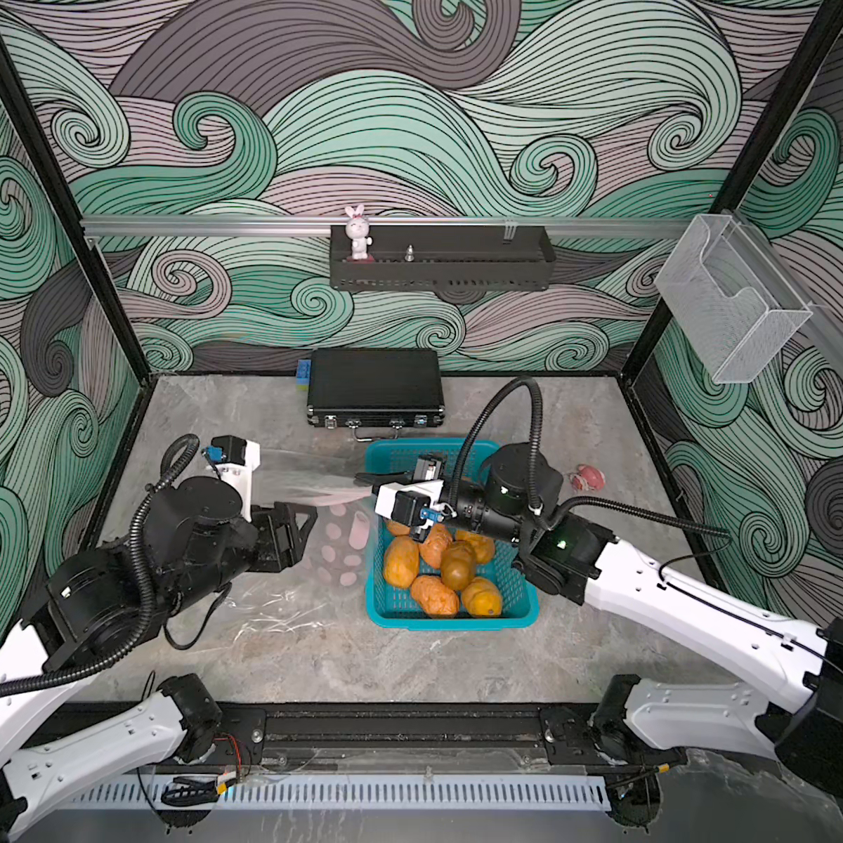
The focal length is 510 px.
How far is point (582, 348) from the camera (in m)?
1.231
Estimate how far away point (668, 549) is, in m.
0.949
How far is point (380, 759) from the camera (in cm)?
73.8
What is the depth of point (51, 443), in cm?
92.3
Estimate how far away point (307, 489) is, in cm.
62.6
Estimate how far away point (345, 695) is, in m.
0.788
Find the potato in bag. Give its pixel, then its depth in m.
(457, 566), 0.828 m
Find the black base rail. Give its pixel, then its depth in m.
(296, 733), 0.760 m
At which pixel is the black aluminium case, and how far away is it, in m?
(338, 378), 1.166 m
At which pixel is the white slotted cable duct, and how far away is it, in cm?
(235, 793), 70.8 cm
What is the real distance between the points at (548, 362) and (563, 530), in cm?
79.8
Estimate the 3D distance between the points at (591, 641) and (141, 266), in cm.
110.3
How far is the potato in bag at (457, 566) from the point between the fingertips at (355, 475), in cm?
30.8
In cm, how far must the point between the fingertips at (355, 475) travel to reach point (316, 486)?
5.0
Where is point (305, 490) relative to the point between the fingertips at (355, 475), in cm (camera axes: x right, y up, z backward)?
-6.2, -1.8, 0.2
